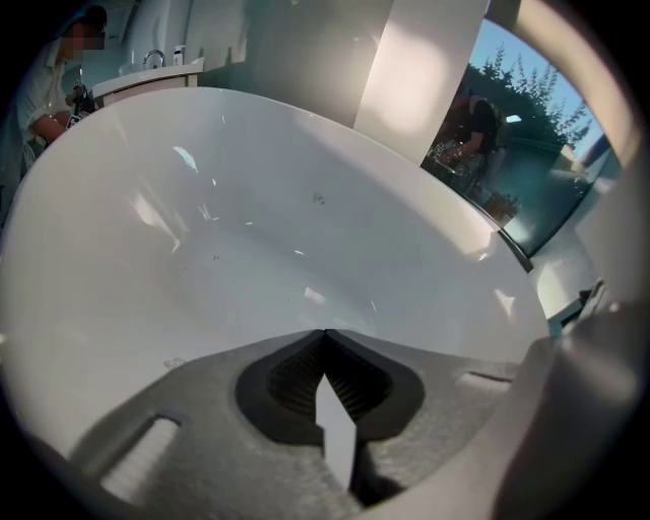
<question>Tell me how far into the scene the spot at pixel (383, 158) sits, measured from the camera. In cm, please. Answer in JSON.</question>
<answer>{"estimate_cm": 31.5}</answer>
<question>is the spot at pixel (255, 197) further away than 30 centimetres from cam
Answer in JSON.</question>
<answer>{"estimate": true}</answer>
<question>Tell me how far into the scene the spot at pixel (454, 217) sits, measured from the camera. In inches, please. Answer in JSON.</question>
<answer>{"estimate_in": 12.0}</answer>
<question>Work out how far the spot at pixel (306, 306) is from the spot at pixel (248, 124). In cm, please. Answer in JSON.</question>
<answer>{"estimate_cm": 61.0}</answer>
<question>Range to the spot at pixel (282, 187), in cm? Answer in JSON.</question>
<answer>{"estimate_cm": 45.5}</answer>
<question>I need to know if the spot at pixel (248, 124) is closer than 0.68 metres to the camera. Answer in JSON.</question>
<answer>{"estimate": true}</answer>
